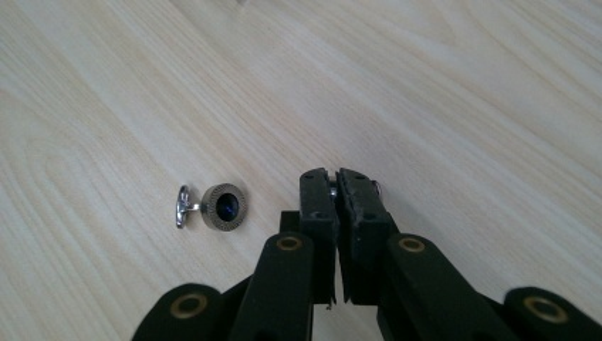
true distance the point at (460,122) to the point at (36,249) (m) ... 0.188
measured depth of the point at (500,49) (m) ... 0.137
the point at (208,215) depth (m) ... 0.114
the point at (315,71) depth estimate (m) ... 0.140
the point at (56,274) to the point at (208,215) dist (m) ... 0.074
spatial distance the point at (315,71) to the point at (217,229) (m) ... 0.081
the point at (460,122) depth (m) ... 0.131
